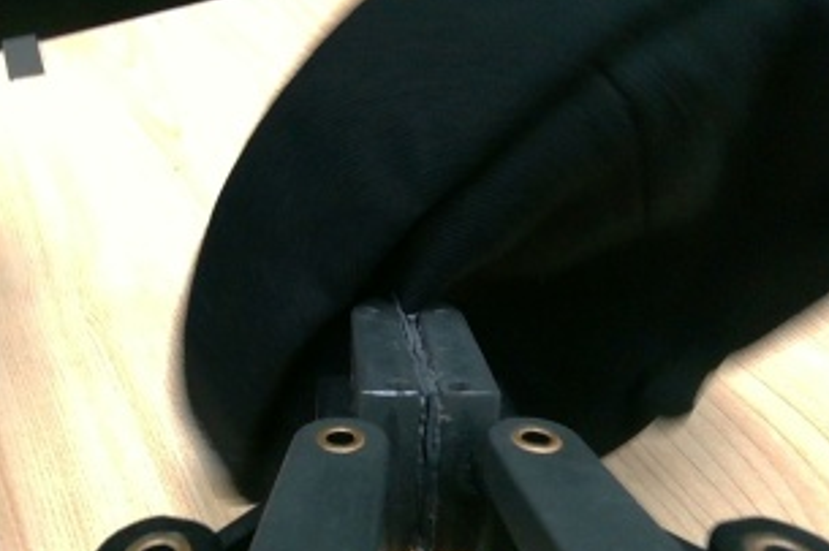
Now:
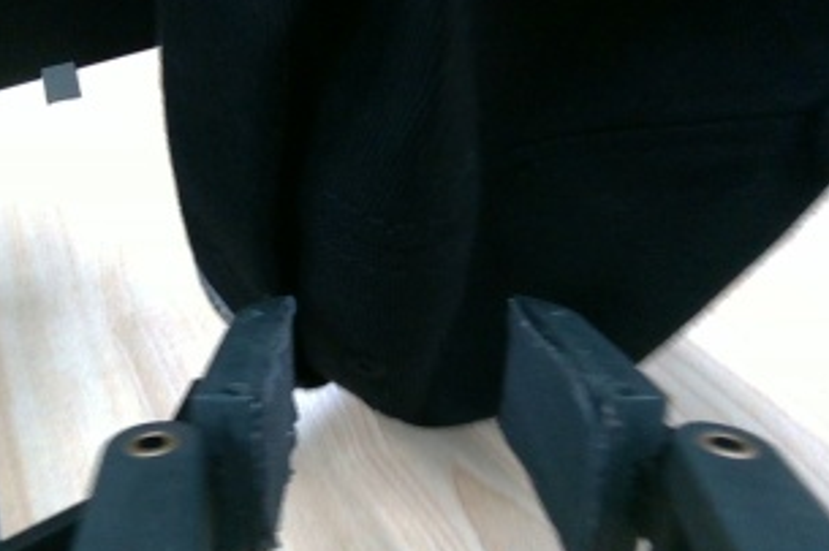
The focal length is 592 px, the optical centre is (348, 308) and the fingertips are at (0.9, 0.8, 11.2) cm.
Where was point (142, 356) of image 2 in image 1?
[116, 345]
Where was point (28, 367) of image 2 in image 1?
[3, 356]
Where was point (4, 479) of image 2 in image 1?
out of view
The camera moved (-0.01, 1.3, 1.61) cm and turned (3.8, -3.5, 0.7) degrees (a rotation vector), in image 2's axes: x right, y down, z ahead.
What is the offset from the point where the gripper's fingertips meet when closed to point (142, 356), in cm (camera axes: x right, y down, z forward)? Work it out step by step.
Match in image 1: (116, 345)
Lens distortion: small
Without the rotation = (116, 345) rotated by (-3.8, 3.5, -0.7) degrees = (156, 386)
Disparity in y = 386 - 356 = 30 px
Pixels from centre = 386 - 308 = 78 px
Depth = (focal length · move down - pixels from centre · move ahead) / disparity = (592 · 1.3 - 78 · 1.61) / 30 = (769.6 - 125.58) / 30 = 644.02 / 30 = 21.5 cm
Right of the camera = (x - centre x) · depth / focal length = (142 - 348) · 21.5 / 592 = -7.5 cm
Down from the camera = (y - centre y) · depth / focal length = (356 - 308) · 21.5 / 592 = 1.7 cm
From the fingertips = (right, down, depth) - fingertips = (-7.5, 1.7, 21.5) - (0.9, 0.8, 11.2) = (-8.4, 0.9, 10.3) cm
If I closed now, would that point be between the fingertips? no
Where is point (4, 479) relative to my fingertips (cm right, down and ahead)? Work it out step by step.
Match in image 1: out of view, so can't triangulate
Estimated depth ≈ 19.1 cm
Right of the camera = (x - centre x) · depth / focal length = (4 - 348) · 19.1 / 592 = -11.1 cm
Down from the camera = (y - centre y) · depth / focal length = (479 - 308) · 19.1 / 592 = 5.5 cm
From the fingertips = (right, down, depth) - fingertips = (-11.1, 5.5, 19.1) - (0.9, 0.8, 11.2) = (-12.0, 4.7, 7.9) cm
If I closed now, would that point be between the fingertips? no
